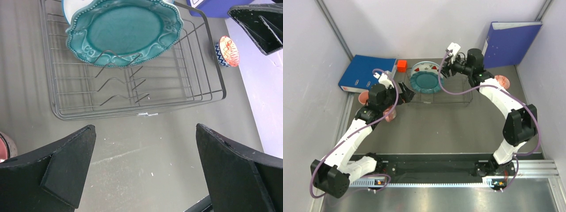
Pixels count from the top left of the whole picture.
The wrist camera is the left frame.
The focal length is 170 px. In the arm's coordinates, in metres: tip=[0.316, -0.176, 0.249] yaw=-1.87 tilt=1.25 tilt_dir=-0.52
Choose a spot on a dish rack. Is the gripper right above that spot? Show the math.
Dish rack: pixel (194, 94)
Spot straight below the gripper: (81, 147)
Error right in the image ~ 0.327 m
Error up in the image ~ 0.176 m
Image right, in the arm's axes = (cos(yaw), sin(yaw)) = (cos(-1.87), sin(-1.87)) = (-0.295, -0.956)
Image up, in the arm's axes = (-sin(yaw), cos(yaw)) = (0.956, -0.295)
Move = error right * image right + error up * image up = 0.327 * (-0.295, -0.956) + 0.176 * (0.956, -0.295) = (0.072, -0.365) m
Target = tip + move = (0.316, -0.176) + (0.072, -0.365) = (0.388, -0.541) m
Length of the move = sqrt(0.072**2 + (-0.365)**2) = 0.372 m
Lined up (within 0.02 m)? 0.372 >= 0.02, so no
